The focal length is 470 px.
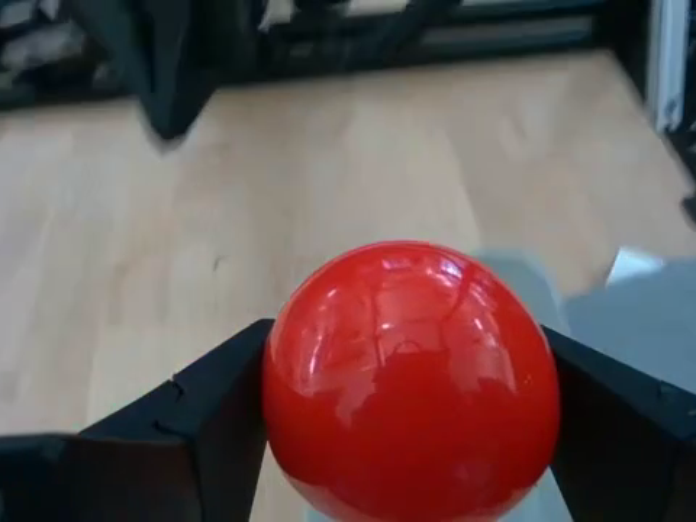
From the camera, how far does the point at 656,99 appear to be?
0.398m

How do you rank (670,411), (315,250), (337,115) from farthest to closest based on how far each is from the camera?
(337,115) → (315,250) → (670,411)

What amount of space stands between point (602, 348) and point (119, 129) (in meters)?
0.415

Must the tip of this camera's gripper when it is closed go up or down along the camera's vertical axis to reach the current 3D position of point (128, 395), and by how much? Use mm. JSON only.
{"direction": "down", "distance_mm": 65}

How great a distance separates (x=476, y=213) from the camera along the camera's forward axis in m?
0.352

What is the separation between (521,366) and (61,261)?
0.367 m

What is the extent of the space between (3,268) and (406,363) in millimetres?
383

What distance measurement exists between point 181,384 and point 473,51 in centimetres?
43.5

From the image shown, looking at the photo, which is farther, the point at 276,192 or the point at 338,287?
the point at 276,192

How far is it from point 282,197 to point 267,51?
157 millimetres

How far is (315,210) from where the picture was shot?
0.361m

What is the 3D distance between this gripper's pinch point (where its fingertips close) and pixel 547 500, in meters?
0.204

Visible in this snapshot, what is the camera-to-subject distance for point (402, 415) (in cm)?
6.9

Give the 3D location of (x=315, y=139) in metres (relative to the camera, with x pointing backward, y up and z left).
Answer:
(-0.397, 0.102, 0.027)

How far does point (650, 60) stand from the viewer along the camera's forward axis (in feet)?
1.334

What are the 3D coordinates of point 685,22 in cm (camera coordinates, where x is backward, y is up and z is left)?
(-38.6, 20.2, -28.5)

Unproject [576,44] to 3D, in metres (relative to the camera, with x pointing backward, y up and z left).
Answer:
(-0.436, 0.205, -0.216)

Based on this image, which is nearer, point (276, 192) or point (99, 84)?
point (276, 192)

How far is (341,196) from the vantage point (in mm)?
366

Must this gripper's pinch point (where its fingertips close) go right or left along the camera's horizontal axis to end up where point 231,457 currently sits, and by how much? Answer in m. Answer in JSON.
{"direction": "left", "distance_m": 0.032}

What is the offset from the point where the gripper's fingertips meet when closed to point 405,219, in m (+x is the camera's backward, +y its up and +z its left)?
(-0.244, 0.051, -0.030)

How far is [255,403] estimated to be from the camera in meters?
0.084

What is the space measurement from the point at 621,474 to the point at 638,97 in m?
0.436

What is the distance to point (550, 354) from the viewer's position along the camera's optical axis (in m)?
0.080

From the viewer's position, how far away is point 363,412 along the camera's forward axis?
0.229 feet

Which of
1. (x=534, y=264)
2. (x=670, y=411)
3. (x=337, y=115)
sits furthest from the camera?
(x=337, y=115)

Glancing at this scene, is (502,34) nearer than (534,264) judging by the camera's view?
No
